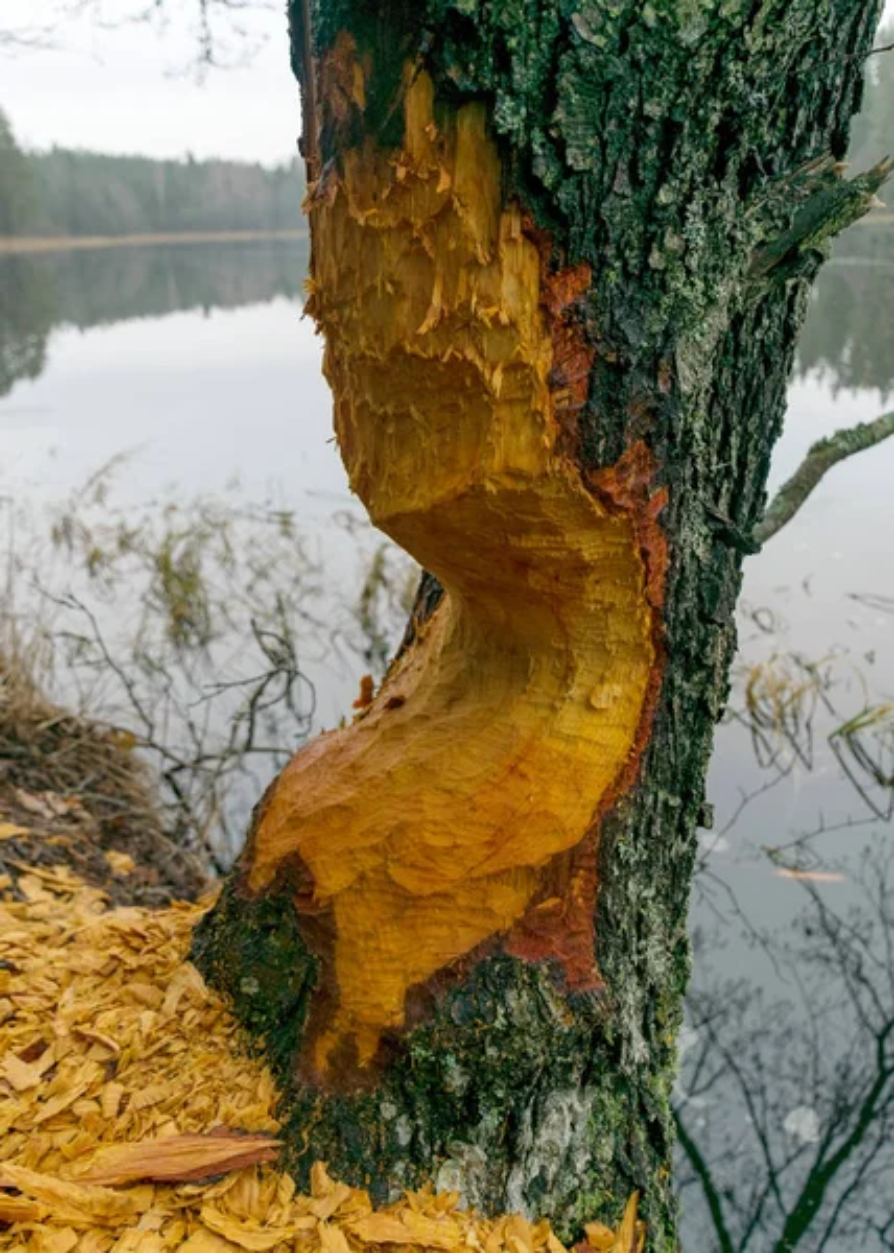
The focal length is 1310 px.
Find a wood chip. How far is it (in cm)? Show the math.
Location: (178, 1157)
Opposite edges: (78, 1176), (280, 1143)
Size in pixels = √((280 - 78)² + (1176 - 1143)²) = 205 px
Actual size ≈ 12.0 cm
Depth = focal length × actual size / size in pixels = 1310 × 12.0 / 205 = 76.7 cm
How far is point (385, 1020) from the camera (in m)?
0.80
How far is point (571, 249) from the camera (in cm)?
67.0
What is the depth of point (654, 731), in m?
0.79
